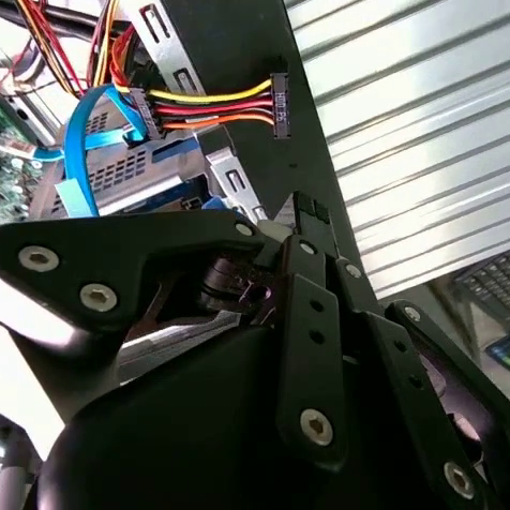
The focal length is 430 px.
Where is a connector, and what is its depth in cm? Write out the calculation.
Pixel: (280, 78)
Endpoints: (279, 73), (282, 138)
Span in the image = √((282 - 279)² + (138 - 73)²) = 65 px
Actual span ≈ 2.3 cm
Distance from the camera = focal length · actual span / span in the image = 430 · 2.3 / 65 = 15.2 cm
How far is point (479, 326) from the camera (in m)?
0.830
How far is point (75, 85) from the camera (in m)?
0.244
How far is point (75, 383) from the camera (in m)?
0.070
